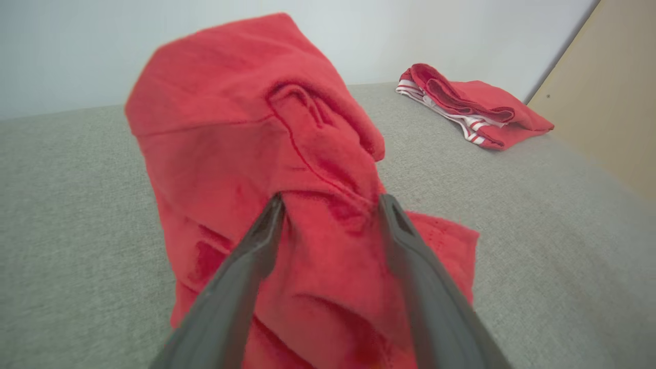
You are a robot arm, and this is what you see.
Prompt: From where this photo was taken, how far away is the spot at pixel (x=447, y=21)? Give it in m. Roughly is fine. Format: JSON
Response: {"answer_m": 0.58}

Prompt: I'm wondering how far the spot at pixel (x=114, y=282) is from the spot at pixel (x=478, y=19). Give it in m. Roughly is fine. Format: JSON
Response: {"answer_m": 0.86}

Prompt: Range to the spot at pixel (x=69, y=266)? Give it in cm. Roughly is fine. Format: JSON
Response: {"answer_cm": 12}

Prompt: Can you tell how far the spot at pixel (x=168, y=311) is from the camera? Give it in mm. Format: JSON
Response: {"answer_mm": 113}

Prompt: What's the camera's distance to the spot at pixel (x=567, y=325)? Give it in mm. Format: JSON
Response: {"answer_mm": 161}

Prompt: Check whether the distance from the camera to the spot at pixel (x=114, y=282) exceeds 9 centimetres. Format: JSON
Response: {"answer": true}

